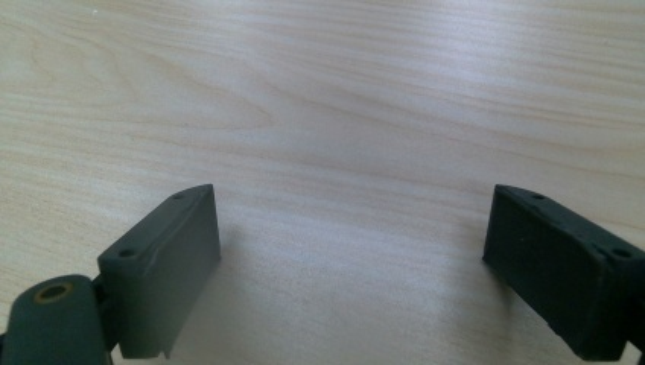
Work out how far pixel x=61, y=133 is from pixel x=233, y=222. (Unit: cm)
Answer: 7.9
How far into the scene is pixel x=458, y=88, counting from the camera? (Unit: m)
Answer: 0.139
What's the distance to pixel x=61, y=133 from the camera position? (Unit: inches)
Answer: 4.9
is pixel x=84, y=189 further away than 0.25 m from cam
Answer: No.
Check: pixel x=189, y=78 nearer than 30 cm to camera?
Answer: Yes.
